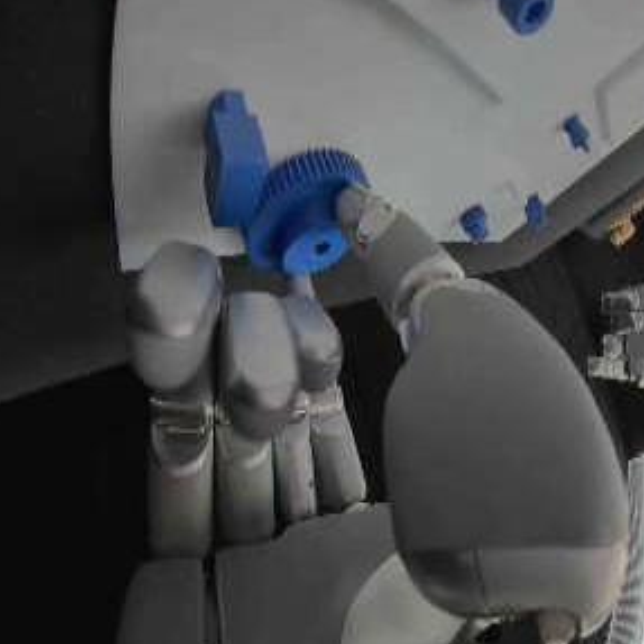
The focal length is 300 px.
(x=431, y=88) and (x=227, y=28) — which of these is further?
(x=431, y=88)

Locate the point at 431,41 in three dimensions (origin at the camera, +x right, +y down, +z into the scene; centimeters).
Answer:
(3.3, -7.5, 8.0)

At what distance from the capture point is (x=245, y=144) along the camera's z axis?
0.07m

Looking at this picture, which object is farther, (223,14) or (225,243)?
(225,243)

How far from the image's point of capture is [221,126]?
71 mm

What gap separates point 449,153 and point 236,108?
117 millimetres

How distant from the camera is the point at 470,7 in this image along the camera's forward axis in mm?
68

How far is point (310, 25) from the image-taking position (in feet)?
0.23

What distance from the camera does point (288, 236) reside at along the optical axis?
124mm

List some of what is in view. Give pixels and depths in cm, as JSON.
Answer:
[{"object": "gear", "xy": [304, 209], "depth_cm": 12.0}]

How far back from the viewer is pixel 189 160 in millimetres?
95

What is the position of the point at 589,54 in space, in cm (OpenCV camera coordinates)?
(12.7, -11.0, 8.9)

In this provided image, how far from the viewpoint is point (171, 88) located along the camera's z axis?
0.233 ft

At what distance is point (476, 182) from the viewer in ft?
0.60

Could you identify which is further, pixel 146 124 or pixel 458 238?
pixel 458 238

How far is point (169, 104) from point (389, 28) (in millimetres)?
66

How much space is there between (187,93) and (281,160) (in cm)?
4.4

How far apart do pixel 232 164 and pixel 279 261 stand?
0.07 meters
